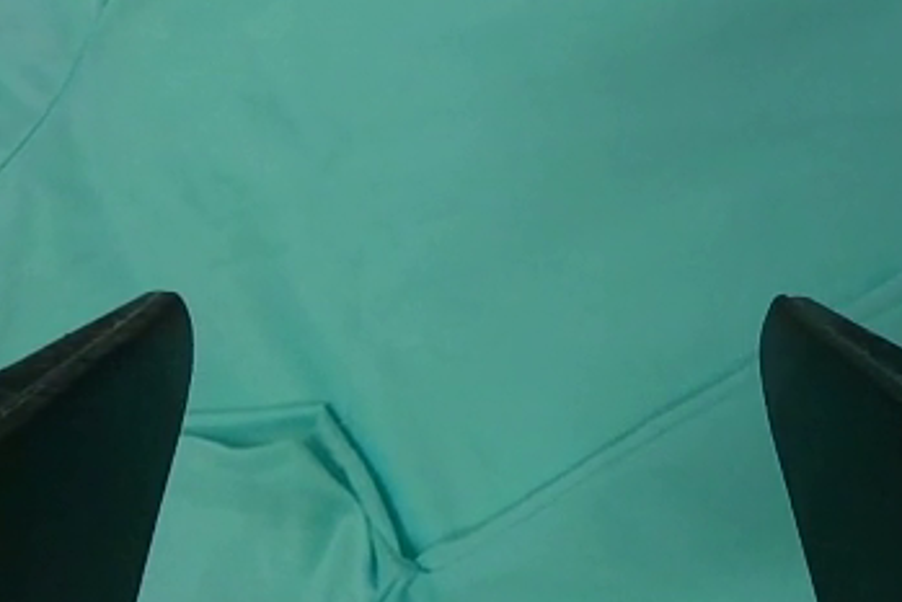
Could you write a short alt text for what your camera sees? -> Two dark gripper fingers reach over a creased teal cloth.
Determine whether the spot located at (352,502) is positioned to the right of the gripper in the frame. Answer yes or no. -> No
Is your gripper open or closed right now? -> My gripper is open, with its two fingers wide apart.
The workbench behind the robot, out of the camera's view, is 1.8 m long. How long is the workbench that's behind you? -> 1.8 m
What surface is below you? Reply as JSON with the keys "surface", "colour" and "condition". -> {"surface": "fabric", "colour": "teal green", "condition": "wrinkled"}
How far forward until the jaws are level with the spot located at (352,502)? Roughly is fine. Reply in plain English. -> Close to 51 millimetres.
